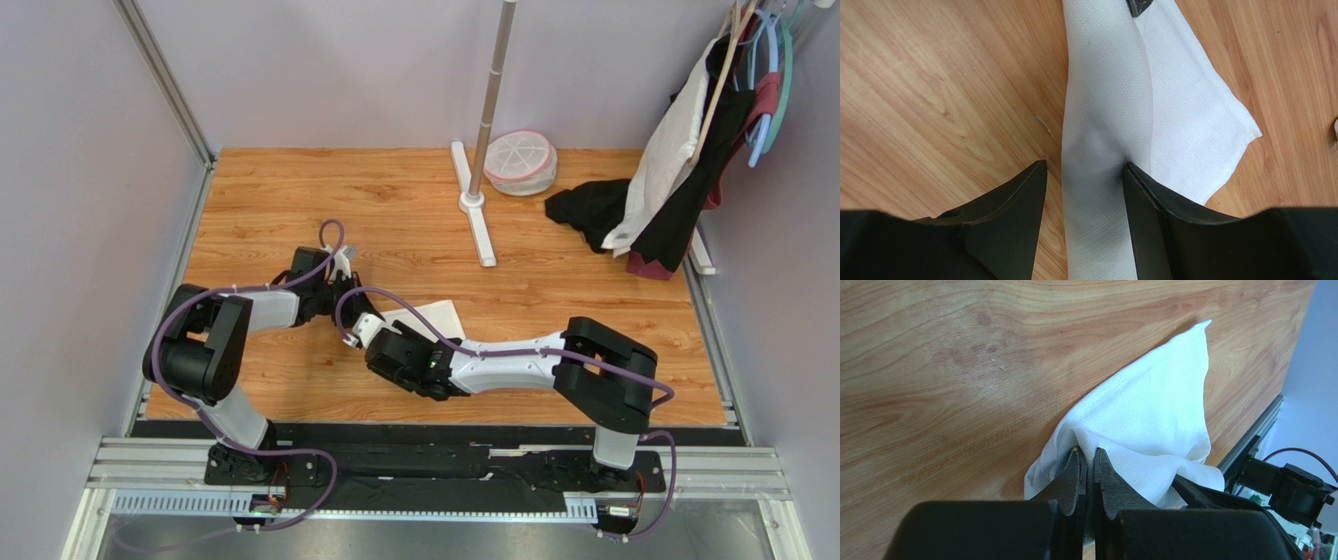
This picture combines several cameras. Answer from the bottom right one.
Input: Give me the fingertip distance to the napkin at pixel column 1156, row 408. A rough figure will do. Spell it out.
Output: Eight centimetres.
